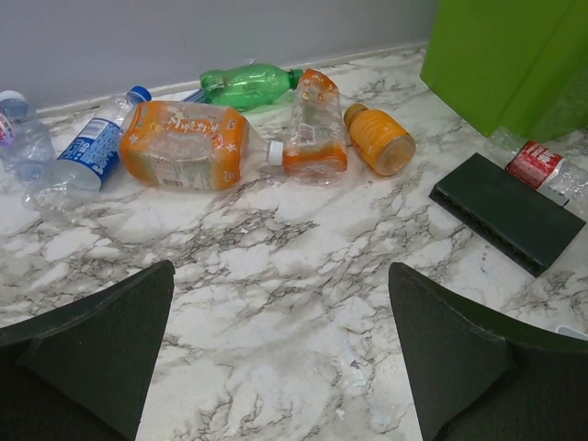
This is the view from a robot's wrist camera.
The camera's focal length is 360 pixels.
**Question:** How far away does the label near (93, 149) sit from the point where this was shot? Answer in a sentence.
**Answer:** The z-distance from the camera to the label near (93, 149) is 43.5 cm.

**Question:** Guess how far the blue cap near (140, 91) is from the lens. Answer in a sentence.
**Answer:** The distance between the camera and the blue cap near (140, 91) comes out to 51.9 cm.

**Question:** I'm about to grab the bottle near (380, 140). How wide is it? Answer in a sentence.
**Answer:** The physical width of the bottle near (380, 140) comes out to 6.1 cm.

